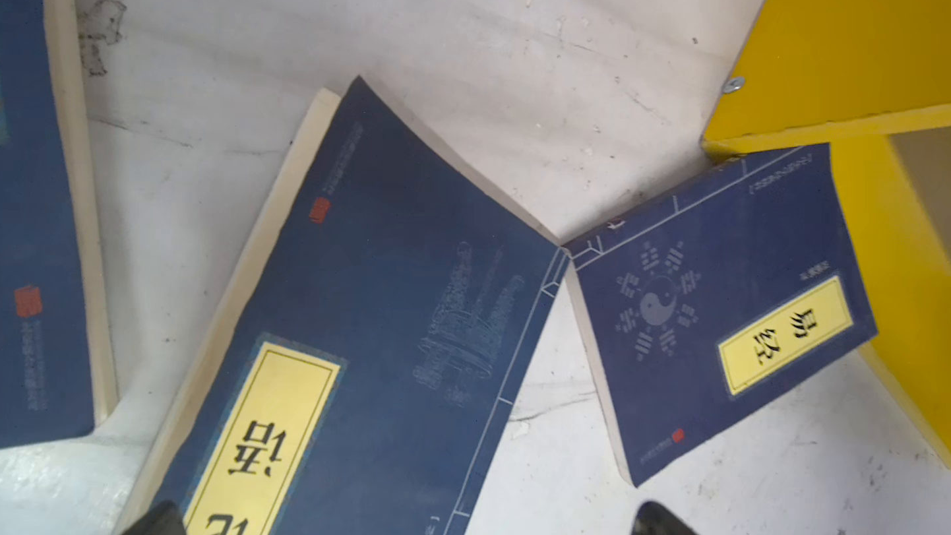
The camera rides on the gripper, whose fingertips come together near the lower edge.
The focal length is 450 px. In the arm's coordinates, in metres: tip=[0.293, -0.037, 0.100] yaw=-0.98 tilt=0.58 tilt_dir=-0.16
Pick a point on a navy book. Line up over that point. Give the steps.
Navy book: pixel (321, 456)
Spot straight below the gripper: (331, 423)
Error right in the image: about -0.003 m
Error up in the image: about -0.011 m
Image right, in the arm's axes = (cos(yaw), sin(yaw)) = (cos(-0.98), sin(-0.98)) = (0.557, -0.830)
Image up, in the arm's axes = (-sin(yaw), cos(yaw)) = (0.830, 0.557)
Move = error right * image right + error up * image up = -0.003 * (0.557, -0.830) + (-0.011) * (0.830, 0.557) = (-0.011, -0.004) m
Target = tip + move = (0.293, -0.037) + (-0.011, -0.004) = (0.282, -0.041) m
Length of the move = sqrt((-0.011)^2 + (-0.004)^2) = 0.012 m
Already lined up (within 0.02 m)? 0.012 < 0.02, so yes
